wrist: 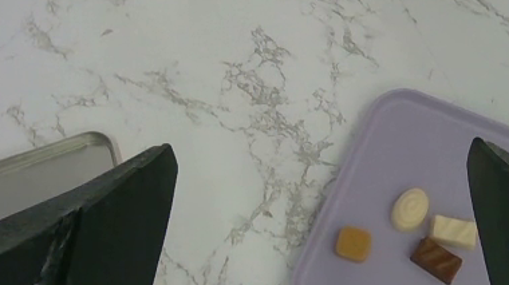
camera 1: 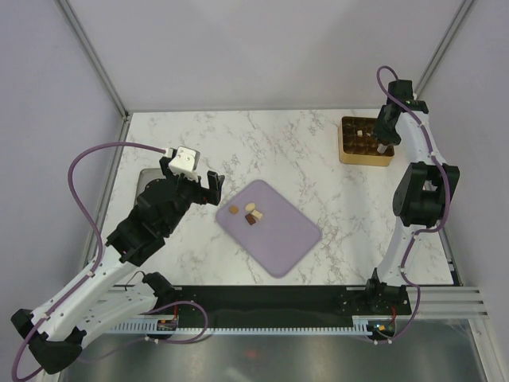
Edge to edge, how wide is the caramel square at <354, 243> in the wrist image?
About 27 millimeters
